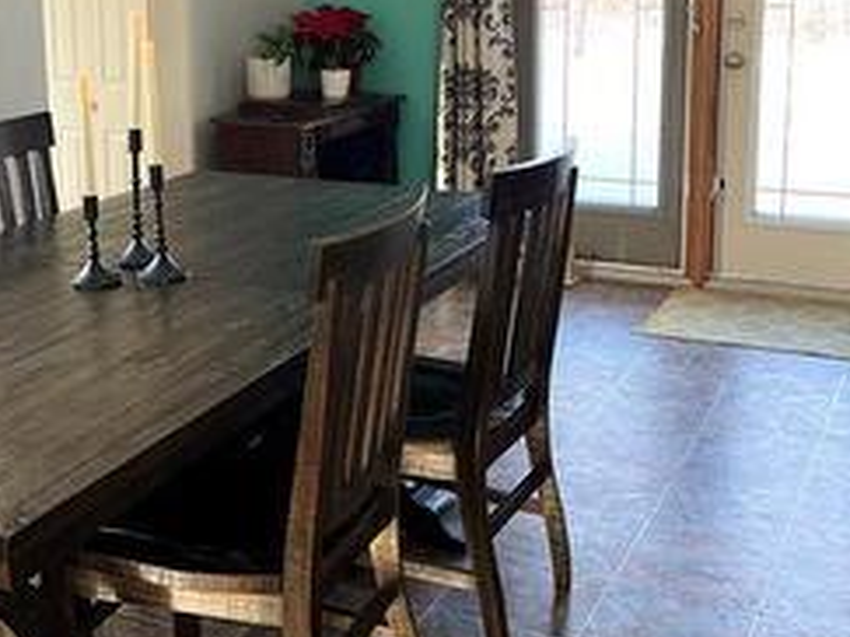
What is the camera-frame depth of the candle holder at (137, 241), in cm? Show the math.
Opposite edges: (142, 131), (132, 274)
Actual span across the view ≈ 28.2 cm
Span in the image = √((142 − 132)² + (274 − 131)²) = 143 px
Focal length ≈ 1290 px
Distance = focal length × actual span / span in the image = 1290 × 28.2 / 143 = 254.4 cm
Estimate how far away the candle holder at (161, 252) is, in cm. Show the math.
Opposite edges: (150, 165), (174, 285)
Actual span across the view ≈ 23.1 cm
Span in the image = √((174 − 150)² + (285 − 165)²) = 122 px
Distance = focal length × actual span / span in the image = 1290 × 23.1 / 122 = 244.3 cm
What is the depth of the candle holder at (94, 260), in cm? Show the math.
Opposite edges: (95, 194), (83, 293)
Actual span across the view ≈ 18.8 cm
Span in the image = √((95 − 83)² + (293 − 194)²) = 100 px
Distance = focal length × actual span / span in the image = 1290 × 18.8 / 100 = 242.5 cm
